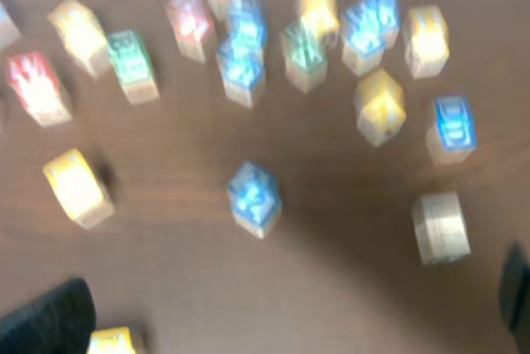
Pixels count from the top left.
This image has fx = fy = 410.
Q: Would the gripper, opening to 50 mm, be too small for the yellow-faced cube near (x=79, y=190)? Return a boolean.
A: False
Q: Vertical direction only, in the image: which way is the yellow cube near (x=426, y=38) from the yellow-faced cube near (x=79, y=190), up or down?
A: up
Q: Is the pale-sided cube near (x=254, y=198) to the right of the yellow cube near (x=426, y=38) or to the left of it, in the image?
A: left
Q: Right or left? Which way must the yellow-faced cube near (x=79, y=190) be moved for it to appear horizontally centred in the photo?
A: right
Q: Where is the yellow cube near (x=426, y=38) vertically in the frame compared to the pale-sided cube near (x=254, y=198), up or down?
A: up
